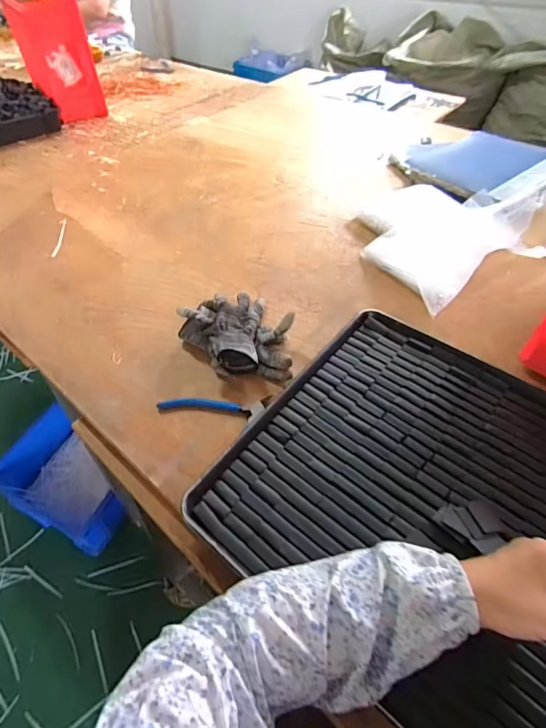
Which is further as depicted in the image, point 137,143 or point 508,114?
point 508,114

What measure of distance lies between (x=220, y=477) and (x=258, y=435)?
2.63 inches

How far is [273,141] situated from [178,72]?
716mm

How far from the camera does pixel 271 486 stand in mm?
470

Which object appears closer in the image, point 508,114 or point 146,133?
point 146,133

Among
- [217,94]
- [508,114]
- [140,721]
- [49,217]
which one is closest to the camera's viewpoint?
[140,721]

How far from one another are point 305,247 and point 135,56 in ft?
5.06

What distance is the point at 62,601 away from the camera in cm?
104.4

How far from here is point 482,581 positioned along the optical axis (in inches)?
13.79

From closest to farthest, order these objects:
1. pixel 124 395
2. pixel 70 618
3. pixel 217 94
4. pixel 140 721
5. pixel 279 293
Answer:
pixel 140 721 < pixel 124 395 < pixel 279 293 < pixel 70 618 < pixel 217 94

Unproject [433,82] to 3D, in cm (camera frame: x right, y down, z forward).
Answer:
(79.8, -140.6, 205.9)

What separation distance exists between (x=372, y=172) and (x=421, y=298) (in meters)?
0.49

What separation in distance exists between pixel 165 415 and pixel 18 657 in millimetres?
865

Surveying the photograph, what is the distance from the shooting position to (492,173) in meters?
0.91

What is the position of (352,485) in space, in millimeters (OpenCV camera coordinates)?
(84, 129, 470)

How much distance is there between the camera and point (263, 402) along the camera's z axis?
543 millimetres

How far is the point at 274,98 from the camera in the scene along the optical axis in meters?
1.37

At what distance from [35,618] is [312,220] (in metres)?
1.13

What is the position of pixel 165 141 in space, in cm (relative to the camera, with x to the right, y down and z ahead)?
(-29.7, -61.4, 109.6)

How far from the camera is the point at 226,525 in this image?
0.44 meters

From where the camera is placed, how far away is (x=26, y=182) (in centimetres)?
94.5

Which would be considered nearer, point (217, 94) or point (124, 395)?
point (124, 395)

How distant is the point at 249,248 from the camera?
0.78 m
